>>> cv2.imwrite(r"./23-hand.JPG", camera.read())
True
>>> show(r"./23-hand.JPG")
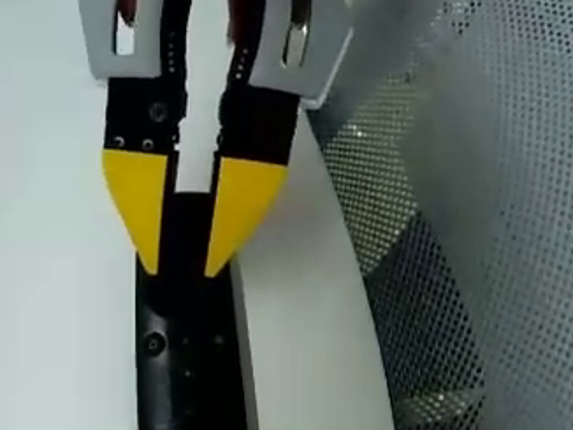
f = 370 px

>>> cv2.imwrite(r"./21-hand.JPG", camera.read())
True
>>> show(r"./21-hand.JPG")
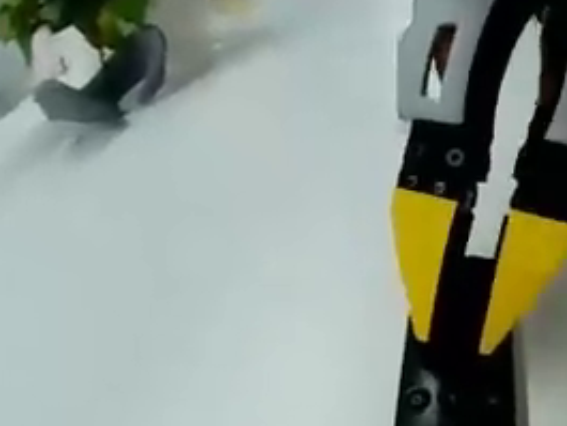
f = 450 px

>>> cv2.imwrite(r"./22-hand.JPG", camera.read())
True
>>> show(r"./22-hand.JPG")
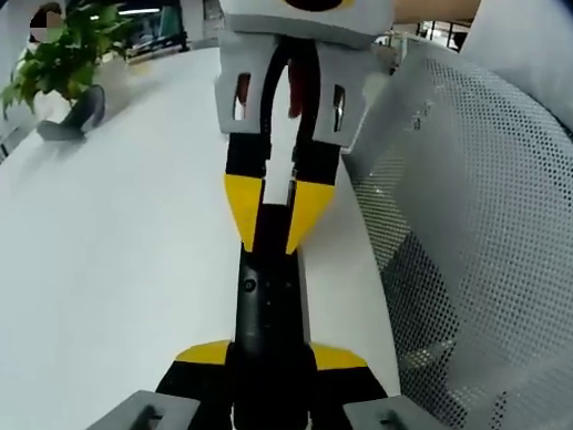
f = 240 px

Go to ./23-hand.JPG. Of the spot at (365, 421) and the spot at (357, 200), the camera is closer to the spot at (365, 421).
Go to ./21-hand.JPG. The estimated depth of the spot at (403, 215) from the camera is 0.130 metres.
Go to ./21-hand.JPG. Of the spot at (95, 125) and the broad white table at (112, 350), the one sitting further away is the spot at (95, 125).
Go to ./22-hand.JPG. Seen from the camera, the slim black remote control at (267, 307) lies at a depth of 0.115 metres.
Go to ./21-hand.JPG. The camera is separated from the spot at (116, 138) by 0.450 metres.
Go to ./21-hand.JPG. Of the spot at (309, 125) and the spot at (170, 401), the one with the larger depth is the spot at (309, 125).
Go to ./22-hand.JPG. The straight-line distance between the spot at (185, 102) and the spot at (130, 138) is 0.135 metres.
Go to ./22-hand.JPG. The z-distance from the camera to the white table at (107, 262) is 0.148 metres.
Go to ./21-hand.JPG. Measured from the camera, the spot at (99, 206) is 0.331 metres away.
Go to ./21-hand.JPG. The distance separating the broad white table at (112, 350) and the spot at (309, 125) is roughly 0.213 metres.
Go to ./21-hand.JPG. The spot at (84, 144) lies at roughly 0.474 metres from the camera.
